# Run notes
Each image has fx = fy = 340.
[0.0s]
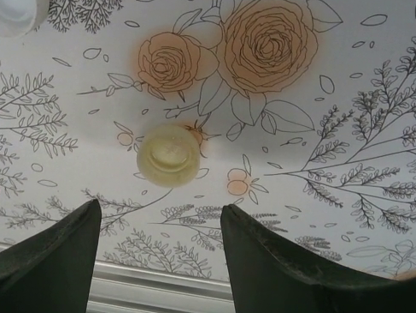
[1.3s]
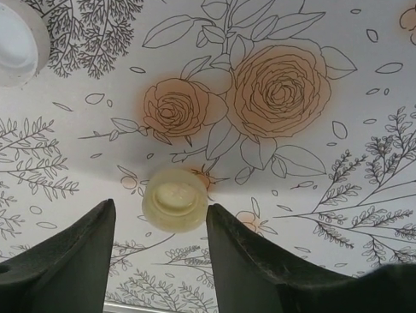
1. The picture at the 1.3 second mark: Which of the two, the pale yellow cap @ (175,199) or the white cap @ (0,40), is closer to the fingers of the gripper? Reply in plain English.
Looking at the pale yellow cap @ (175,199) and the white cap @ (0,40), the one closer to the robot's fingers is the pale yellow cap.
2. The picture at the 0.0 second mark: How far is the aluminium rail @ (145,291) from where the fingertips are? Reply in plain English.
The Euclidean distance from the gripper fingertips to the aluminium rail @ (145,291) is 11.5cm.
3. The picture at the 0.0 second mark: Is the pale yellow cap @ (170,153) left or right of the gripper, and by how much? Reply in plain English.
Seen from the wrist camera, the pale yellow cap @ (170,153) is offset from the fingertips by 0.5cm right.
